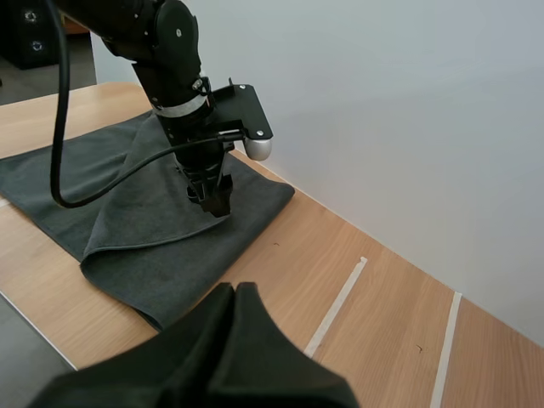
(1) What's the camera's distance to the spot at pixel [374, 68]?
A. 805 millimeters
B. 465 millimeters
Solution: B
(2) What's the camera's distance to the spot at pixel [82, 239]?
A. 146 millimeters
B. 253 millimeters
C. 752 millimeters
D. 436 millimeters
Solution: D
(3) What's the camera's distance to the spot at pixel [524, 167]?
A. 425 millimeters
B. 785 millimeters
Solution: A
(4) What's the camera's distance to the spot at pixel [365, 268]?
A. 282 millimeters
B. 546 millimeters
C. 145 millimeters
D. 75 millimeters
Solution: B
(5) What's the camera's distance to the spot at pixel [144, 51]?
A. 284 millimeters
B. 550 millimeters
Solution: A
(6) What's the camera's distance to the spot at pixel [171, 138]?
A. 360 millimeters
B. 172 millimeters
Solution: A
